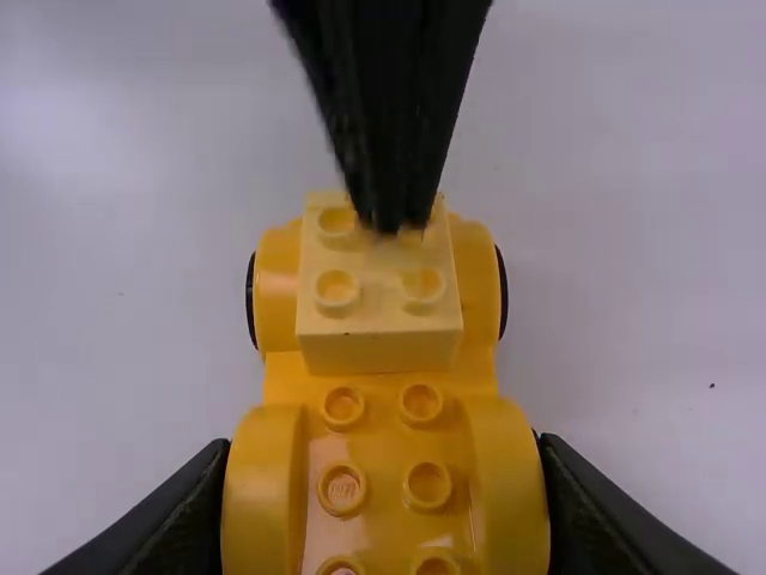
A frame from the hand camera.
How far must the end effector travel sideways and vertically to aim directly at the pale yellow block at [378, 298]? In centimetres, please.
Answer: I'd say 0.2 centimetres to the left and 3.4 centimetres up.
Tell me how much farther the gripper must advance to line up with the pale yellow block at [378, 298]. In centimetres, please.
Answer: Roughly 0.8 centimetres.
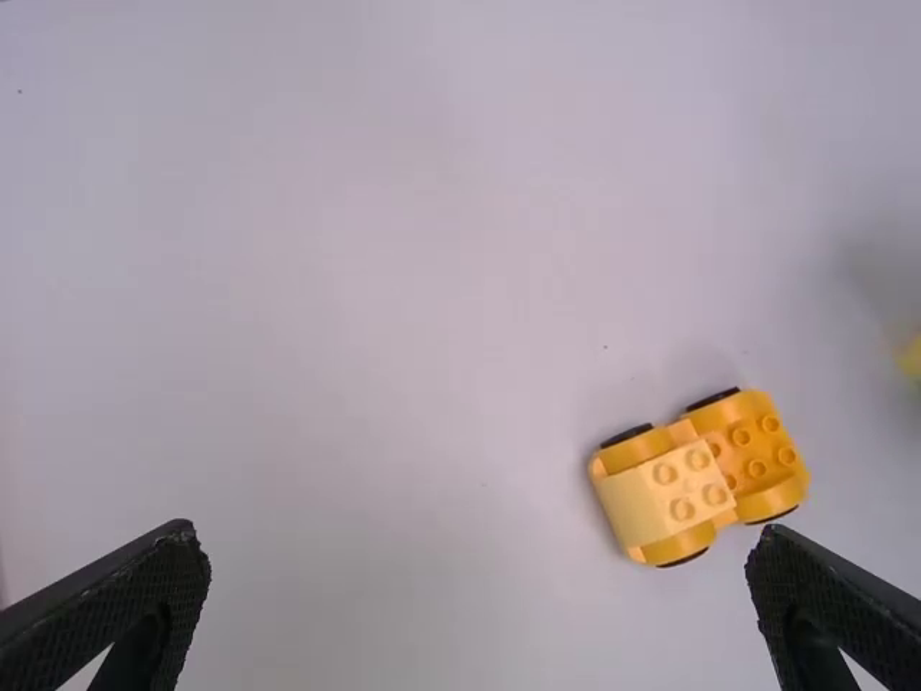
Tell me how much farther the gripper must advance to line up with the dark wheel at [730, 392]. In centimetres, please.
Answer: Roughly 16.6 centimetres.
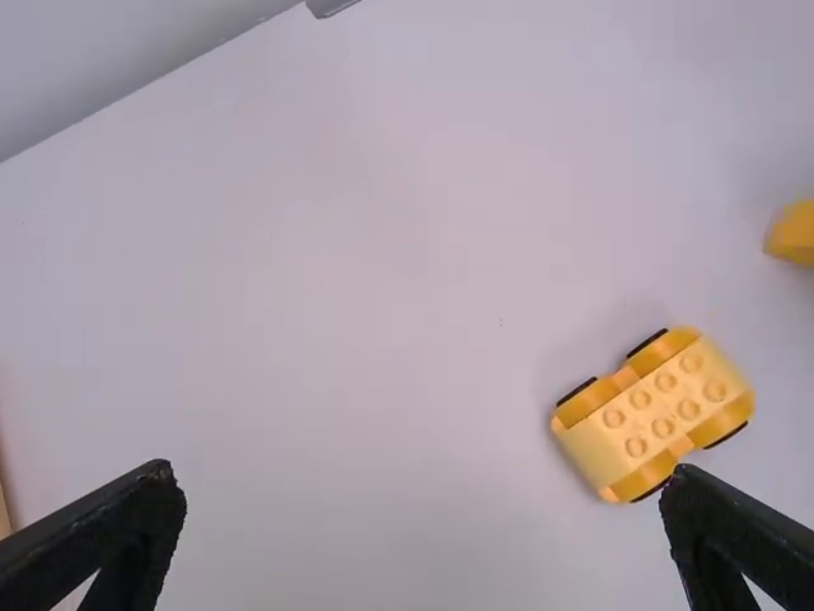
Tell me how much farther the gripper must advance to line up with the yellow curved block at [790, 241]. In centimetres, please.
Answer: Roughly 19.9 centimetres.
